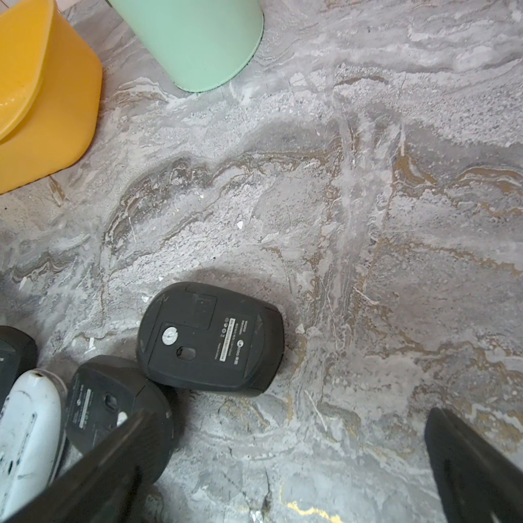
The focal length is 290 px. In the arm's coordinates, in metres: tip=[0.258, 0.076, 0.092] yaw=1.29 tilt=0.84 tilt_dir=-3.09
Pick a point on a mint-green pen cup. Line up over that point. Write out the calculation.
Mint-green pen cup: pixel (202, 37)
Where the gripper would land: (345, 396)
Error right in the image ≈ -0.096 m
Error up in the image ≈ 0.250 m
Image right, in the arm's axes = (cos(yaw), sin(yaw)) = (cos(1.29), sin(1.29)) = (0.277, 0.961)
Image up, in the arm's axes = (-sin(yaw), cos(yaw)) = (-0.961, 0.277)
Move = error right × image right + error up × image up = -0.096 × (0.277, 0.961) + 0.250 × (-0.961, 0.277) = (-0.267, -0.023) m
Goal = tip + move = (0.258, 0.076) + (-0.267, -0.023) = (-0.009, 0.053) m
Distance to move = √((-0.267)² + (-0.023)²) = 0.268 m
Lined up before moving (within 0.02 m)? 0.268 ≥ 0.02, so no
